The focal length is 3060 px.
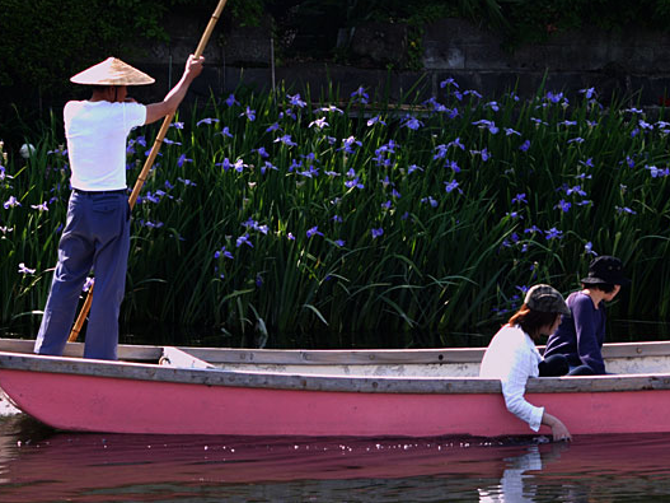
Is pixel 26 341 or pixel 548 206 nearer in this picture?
pixel 26 341

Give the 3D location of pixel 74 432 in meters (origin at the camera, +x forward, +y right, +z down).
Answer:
(15.66, -1.33, 0.92)

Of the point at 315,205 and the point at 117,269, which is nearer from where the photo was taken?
the point at 117,269

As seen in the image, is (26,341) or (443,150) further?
(443,150)

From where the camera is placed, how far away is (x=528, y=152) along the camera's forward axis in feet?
79.1

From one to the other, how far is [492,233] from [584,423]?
6552 mm

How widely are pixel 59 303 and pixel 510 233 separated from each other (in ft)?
23.5

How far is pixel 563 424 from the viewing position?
1582 centimetres

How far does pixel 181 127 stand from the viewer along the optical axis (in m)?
23.2

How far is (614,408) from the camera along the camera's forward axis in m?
16.0

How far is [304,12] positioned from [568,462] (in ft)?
63.1

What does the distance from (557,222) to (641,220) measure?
74 centimetres

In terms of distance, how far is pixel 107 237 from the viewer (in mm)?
16071

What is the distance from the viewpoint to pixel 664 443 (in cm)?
1581

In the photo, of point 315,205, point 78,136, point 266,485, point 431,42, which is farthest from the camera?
point 431,42

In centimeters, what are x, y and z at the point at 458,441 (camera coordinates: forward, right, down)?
(1577, 63, 98)

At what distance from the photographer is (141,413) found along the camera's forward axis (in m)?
15.5

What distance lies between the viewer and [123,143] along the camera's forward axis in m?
16.2

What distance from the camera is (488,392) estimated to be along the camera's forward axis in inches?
614

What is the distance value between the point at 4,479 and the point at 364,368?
4648mm

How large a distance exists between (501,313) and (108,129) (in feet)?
23.6

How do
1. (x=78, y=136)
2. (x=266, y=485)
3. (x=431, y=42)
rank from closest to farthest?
(x=266, y=485) < (x=78, y=136) < (x=431, y=42)

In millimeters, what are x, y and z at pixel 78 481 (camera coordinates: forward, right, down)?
(13429, -1127, 1009)
